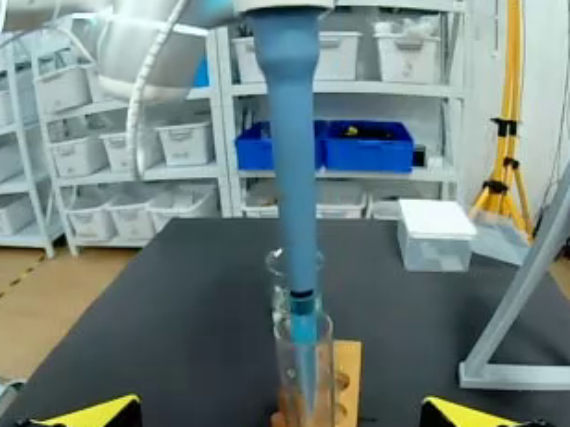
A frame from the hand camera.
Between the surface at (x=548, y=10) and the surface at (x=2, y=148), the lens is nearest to the surface at (x=548, y=10).
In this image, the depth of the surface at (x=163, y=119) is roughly 2.30 metres.
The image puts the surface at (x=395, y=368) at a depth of 0.37 metres.
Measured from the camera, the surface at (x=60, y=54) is 2.21 metres away.
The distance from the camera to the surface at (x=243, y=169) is 1.94 metres.
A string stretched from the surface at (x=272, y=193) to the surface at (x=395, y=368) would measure 1.93 metres.
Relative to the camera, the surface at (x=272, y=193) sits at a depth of 2.27 metres.
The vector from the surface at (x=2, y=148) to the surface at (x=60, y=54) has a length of 0.86 metres.
